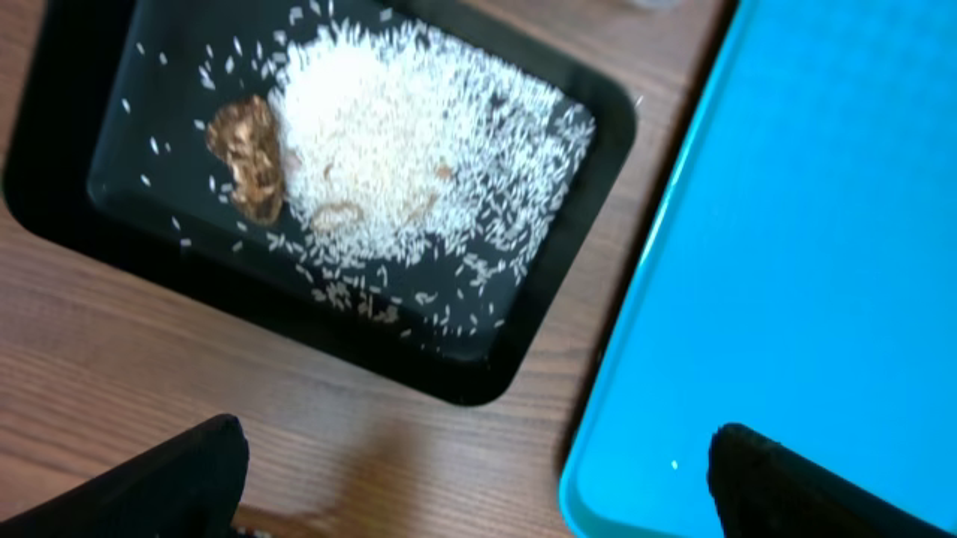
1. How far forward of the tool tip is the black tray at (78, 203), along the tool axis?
18.1 cm.
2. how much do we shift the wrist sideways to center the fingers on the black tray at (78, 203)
22.0 cm left.
